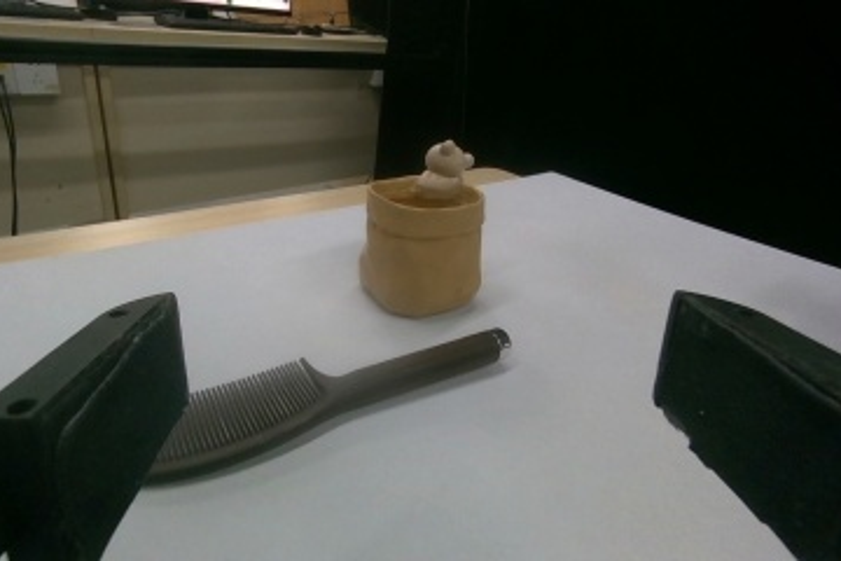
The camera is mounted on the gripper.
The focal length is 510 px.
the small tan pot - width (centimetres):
7.5
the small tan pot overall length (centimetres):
11.4
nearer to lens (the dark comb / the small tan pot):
dark comb
